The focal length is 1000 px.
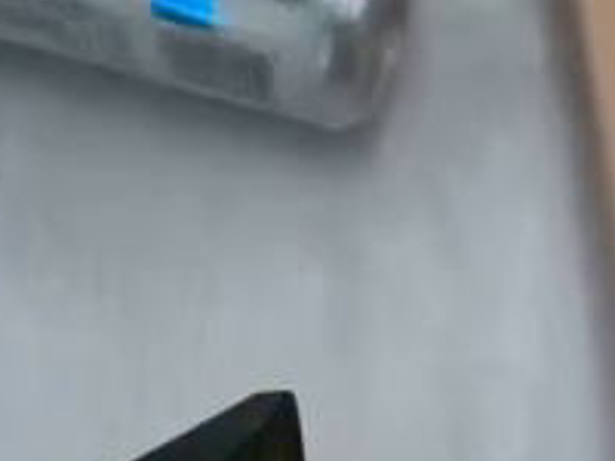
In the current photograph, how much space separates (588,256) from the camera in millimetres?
268

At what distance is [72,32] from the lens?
27.5cm

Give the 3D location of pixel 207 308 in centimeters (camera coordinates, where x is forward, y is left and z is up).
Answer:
(28.4, 2.5, -2.2)

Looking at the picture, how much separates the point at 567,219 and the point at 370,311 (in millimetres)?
60

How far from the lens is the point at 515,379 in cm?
26.1

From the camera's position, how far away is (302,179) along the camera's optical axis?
292mm

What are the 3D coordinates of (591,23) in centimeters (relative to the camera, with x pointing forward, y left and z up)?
(24.3, -7.0, 5.2)

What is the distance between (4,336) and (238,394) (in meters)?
0.066

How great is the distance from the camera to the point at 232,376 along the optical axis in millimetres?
276

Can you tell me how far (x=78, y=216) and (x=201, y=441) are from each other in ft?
0.694

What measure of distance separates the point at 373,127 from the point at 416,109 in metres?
0.014

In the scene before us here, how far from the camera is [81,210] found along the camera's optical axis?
0.985ft

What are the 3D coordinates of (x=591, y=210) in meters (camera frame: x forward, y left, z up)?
(0.273, -0.080, 0.006)

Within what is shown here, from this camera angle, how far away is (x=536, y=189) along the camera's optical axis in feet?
0.911

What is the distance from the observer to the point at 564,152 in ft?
0.918

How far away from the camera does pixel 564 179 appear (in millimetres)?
277

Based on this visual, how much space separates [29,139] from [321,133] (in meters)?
0.083

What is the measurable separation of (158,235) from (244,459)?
0.671 feet
